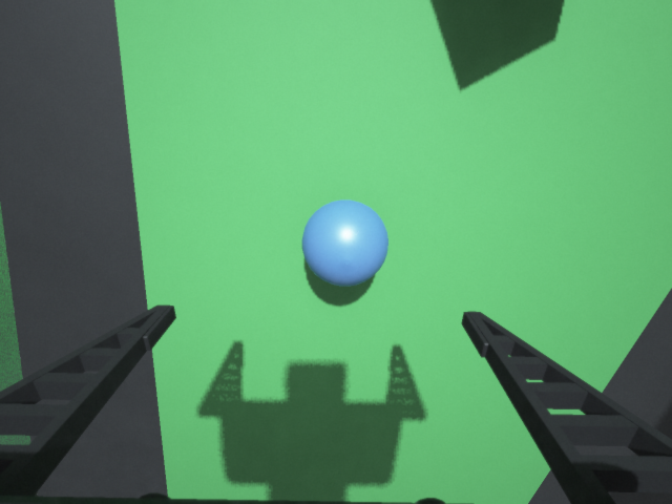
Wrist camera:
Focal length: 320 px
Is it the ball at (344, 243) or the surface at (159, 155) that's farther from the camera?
The surface at (159, 155).
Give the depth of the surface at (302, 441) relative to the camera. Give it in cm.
26cm.
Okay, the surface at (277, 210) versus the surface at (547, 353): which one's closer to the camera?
The surface at (277, 210).
